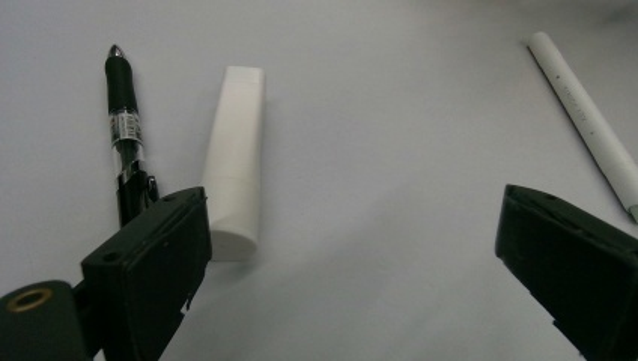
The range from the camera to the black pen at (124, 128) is 0.14 m.
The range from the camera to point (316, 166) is 0.15 m.
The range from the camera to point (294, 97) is 0.18 m.
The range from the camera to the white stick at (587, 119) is 0.18 m.
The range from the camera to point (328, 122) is 0.17 m.
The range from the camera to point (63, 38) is 0.18 m.
